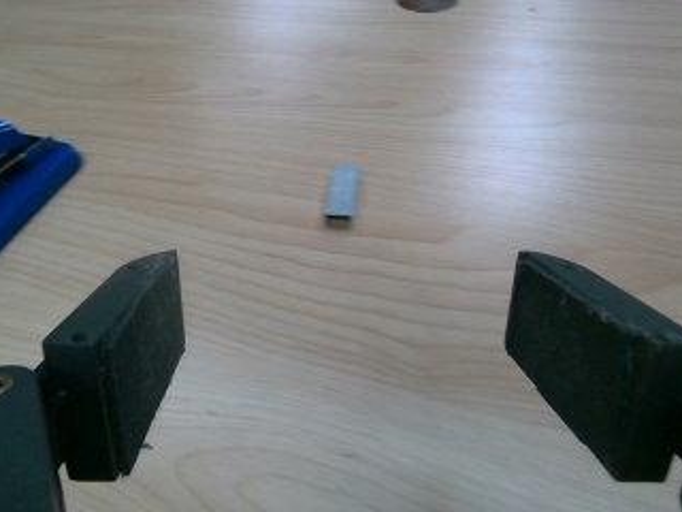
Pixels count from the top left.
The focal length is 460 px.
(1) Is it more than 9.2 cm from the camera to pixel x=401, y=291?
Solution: yep
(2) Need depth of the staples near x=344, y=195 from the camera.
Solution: around 21.7 cm
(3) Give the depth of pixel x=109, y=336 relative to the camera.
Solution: around 6.5 cm
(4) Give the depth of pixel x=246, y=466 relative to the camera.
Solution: around 14.4 cm
